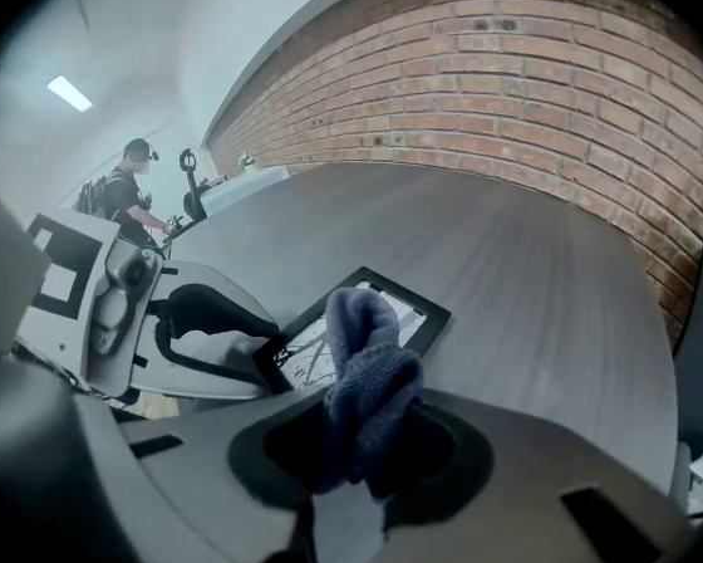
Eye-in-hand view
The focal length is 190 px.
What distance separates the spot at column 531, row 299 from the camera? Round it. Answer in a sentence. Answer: The estimated depth of the spot at column 531, row 299 from the camera is 16 centimeters.
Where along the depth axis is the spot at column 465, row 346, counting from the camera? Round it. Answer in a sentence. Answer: By my estimate, the spot at column 465, row 346 is 14 centimeters from the camera.
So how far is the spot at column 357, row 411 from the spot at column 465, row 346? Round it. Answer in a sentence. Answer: The real-world distance between the spot at column 357, row 411 and the spot at column 465, row 346 is approximately 12 centimeters.
